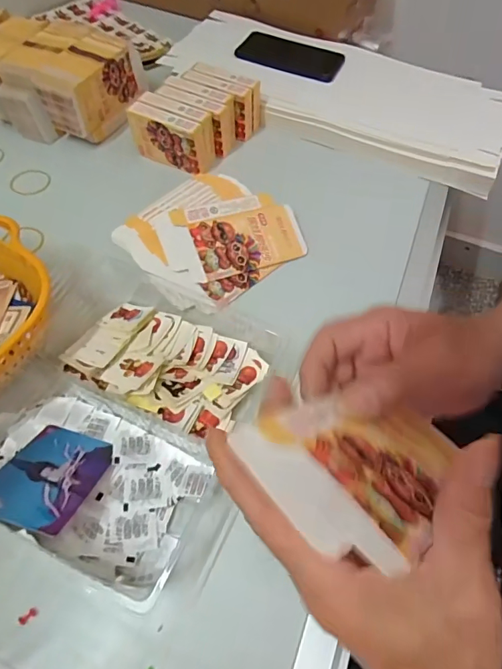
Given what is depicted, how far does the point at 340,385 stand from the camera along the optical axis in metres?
0.27

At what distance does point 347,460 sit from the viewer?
8.02 inches

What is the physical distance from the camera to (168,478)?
0.36 m

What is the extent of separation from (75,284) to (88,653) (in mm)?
305

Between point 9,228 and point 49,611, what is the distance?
299 mm

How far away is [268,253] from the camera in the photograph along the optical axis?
1.523ft

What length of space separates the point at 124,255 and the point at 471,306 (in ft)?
3.83

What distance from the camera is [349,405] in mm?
236

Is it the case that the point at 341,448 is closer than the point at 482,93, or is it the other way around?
the point at 341,448

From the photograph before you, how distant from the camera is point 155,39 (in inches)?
28.71

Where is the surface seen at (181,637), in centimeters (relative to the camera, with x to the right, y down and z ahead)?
(-4.4, 20.2, 31.8)

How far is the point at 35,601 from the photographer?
0.33 metres

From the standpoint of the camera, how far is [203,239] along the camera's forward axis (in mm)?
449

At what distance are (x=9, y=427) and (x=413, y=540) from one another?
1.058 feet

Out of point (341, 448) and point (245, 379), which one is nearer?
point (341, 448)

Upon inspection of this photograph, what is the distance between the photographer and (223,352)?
1.318 ft

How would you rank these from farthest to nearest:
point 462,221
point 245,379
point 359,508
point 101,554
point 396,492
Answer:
point 462,221 → point 245,379 → point 101,554 → point 396,492 → point 359,508

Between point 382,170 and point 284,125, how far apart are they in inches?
5.93

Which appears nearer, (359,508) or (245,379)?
(359,508)

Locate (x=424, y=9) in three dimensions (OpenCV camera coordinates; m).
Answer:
(0.419, -0.789, 0.945)

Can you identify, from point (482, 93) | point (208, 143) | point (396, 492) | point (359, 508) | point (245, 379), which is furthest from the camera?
point (482, 93)

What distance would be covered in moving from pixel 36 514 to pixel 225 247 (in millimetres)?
276

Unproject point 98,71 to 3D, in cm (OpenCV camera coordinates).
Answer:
(-18.5, -32.4, 52.5)
